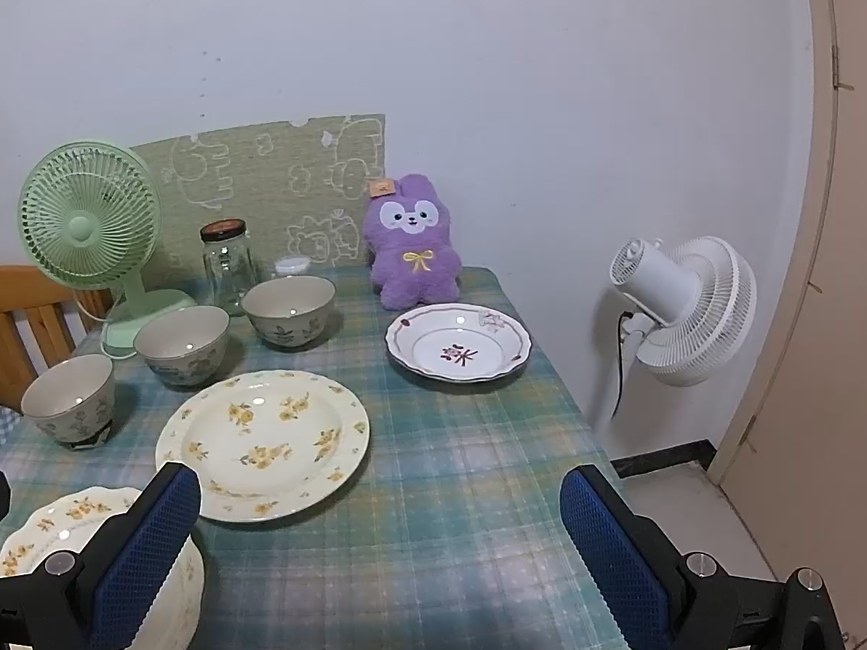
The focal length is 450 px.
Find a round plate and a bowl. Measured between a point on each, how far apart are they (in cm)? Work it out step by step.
Round plate: at (460, 343), depth ≈ 56.3 cm
Bowl: at (286, 320), depth ≈ 51.9 cm
Gap across the image ≈ 21.3 cm
Depth gap = 56.3 − 51.9 = 4.4 cm
Straight-line distance = √(gap across the image² + depth gap²) = √(21.3² + 4.4²) = 21.7 cm
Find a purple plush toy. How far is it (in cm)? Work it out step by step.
Location: (408, 225)
Edge pixels: (371, 248), (448, 235)
Size in pixels = √((448 − 371)² + (248 − 235)²) = 78 px
Actual size ≈ 11.9 cm
Distance = focal length × actual size / size in pixels = 450 × 11.9 / 78 = 68.7 cm
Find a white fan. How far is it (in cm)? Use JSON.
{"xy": [694, 294], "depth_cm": 62.3}
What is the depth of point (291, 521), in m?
0.351
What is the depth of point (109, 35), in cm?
52.5
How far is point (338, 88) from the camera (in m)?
0.627
